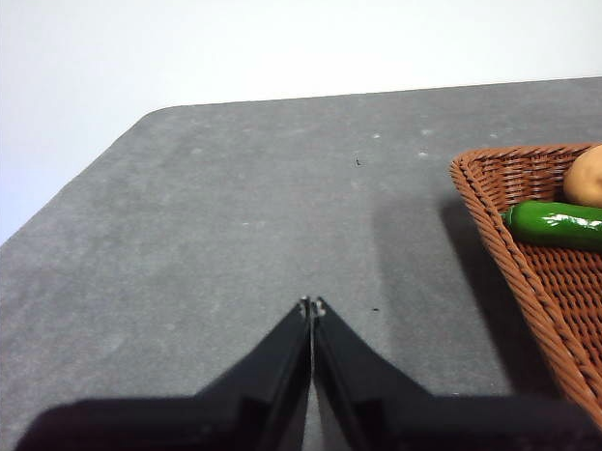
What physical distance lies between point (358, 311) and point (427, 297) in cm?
5.0

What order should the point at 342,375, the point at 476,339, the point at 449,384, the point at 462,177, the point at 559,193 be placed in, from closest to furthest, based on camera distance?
the point at 342,375 → the point at 449,384 → the point at 476,339 → the point at 462,177 → the point at 559,193

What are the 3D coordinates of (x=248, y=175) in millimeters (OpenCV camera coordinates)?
(-59, -57, 500)

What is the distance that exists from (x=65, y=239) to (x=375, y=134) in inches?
14.87

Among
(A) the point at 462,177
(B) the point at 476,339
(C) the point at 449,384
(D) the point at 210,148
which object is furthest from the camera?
(D) the point at 210,148

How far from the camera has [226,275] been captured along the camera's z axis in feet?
1.141

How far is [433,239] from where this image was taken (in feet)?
1.197

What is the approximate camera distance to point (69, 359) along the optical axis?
0.289m

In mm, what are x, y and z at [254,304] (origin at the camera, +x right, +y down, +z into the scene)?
(-33, 57, 317)

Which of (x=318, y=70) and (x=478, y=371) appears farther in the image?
(x=318, y=70)

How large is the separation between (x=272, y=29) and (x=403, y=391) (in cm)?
69.2

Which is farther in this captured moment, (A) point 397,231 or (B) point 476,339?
(A) point 397,231

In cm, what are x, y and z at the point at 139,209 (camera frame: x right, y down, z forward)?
(-16.4, -1.7, 45.3)

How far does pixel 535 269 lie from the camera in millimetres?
306

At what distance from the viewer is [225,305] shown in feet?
1.044

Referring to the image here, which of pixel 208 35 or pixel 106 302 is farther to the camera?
pixel 208 35

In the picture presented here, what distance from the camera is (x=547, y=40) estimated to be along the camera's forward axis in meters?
0.677

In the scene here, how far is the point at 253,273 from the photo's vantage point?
0.347m

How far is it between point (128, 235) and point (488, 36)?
1.981 ft

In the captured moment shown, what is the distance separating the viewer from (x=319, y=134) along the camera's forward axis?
23.31 inches

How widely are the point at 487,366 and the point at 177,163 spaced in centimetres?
42.4

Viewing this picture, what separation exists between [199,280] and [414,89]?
0.536 metres

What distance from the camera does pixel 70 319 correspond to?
1.056 feet
